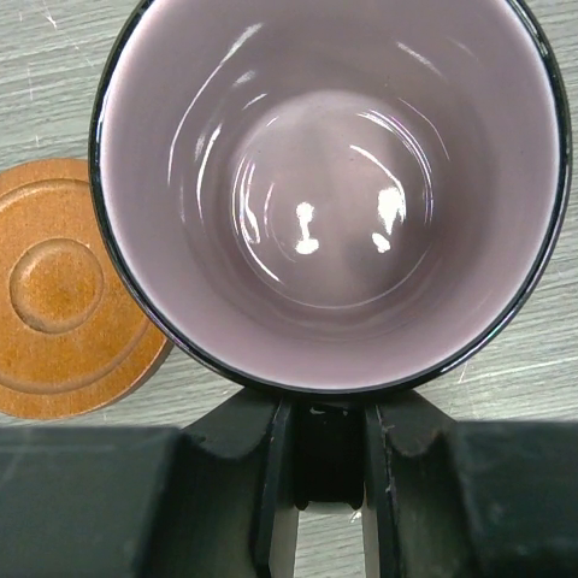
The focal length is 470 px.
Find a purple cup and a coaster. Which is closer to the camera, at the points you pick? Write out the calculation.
Purple cup: pixel (331, 181), depth ≈ 14.3 cm
Coaster: pixel (55, 340), depth ≈ 19.4 cm
Depths: 14.3 < 19.4
Closer: purple cup
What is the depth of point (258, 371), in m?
0.097
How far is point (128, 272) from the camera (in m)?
0.091
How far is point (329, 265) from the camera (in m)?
0.142
